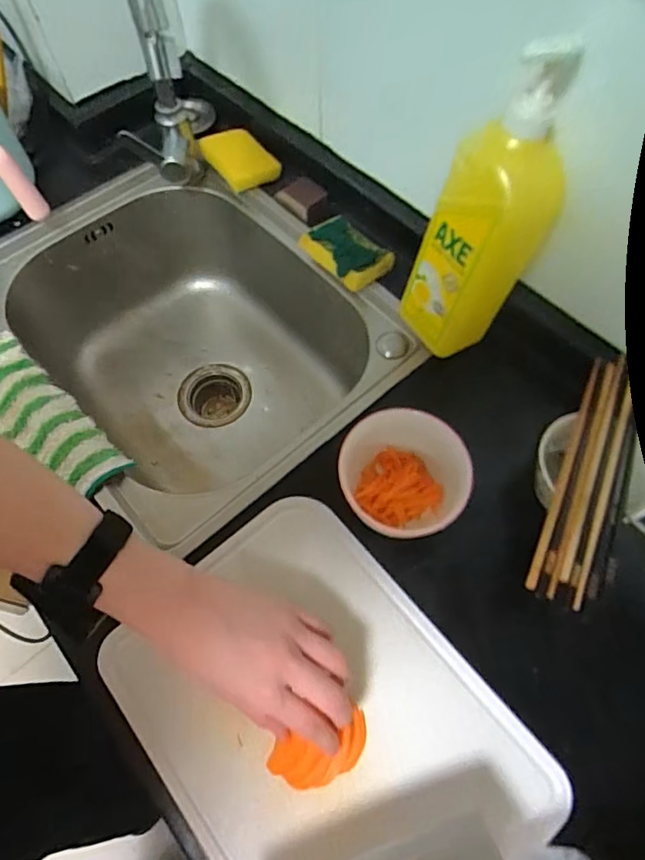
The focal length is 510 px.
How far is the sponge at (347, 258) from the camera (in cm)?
62.2
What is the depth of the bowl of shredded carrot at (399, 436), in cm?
47.1
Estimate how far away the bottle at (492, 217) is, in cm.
46.6
